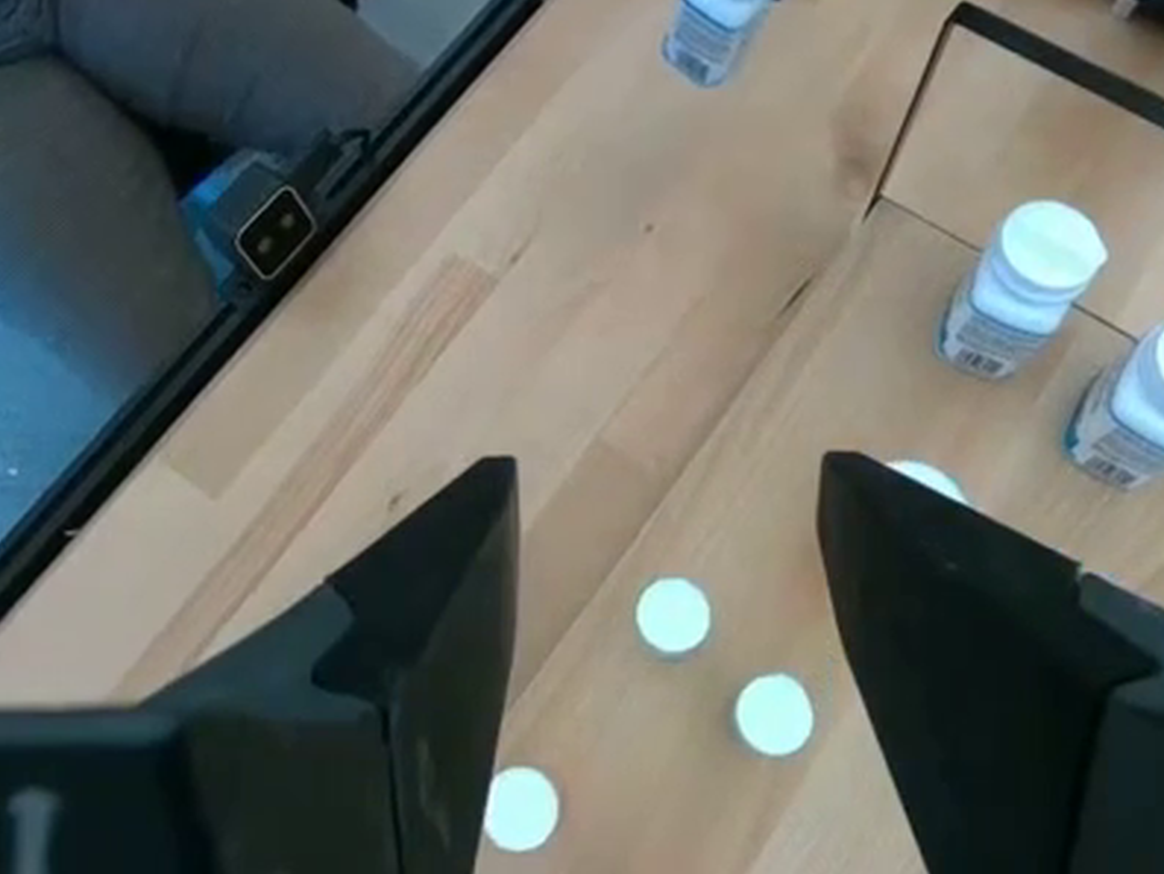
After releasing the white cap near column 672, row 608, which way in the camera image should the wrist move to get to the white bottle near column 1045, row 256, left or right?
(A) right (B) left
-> A
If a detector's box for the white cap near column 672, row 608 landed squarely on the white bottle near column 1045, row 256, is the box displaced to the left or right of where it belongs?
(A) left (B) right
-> B
